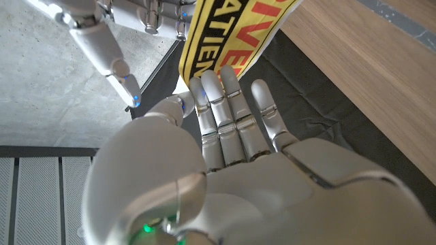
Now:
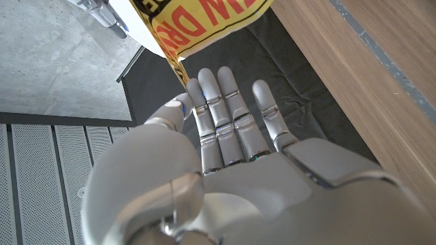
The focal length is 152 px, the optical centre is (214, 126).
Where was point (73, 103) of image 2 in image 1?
[82, 133]
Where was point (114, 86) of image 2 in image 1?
[122, 116]
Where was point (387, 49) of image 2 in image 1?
out of view
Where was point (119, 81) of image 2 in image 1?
[128, 110]
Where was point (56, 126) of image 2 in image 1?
[64, 158]
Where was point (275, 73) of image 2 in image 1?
[292, 93]
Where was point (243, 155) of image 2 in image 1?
moved
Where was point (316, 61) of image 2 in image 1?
[341, 77]
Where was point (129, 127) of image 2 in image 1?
hidden
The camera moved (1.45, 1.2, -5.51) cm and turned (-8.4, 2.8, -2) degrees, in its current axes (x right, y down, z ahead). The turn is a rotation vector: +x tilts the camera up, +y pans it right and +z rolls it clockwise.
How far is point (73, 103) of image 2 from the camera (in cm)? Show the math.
Same point in image 1: (82, 133)
Lens distortion: small
Corrected for the turn = (82, 133) rotated by (8.4, -2.8, 2) degrees = (68, 105)
Shift in x = 68 - 73 = -5 px, too small to triangulate
Estimated depth: about 113.5 cm
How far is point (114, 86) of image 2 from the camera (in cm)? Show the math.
Same point in image 1: (122, 116)
Lens distortion: small
Corrected for the turn = (122, 116) rotated by (8.4, -2.8, 2) degrees = (110, 89)
Shift in x = 110 - 114 = -4 px, too small to triangulate
Estimated depth: about 118.0 cm
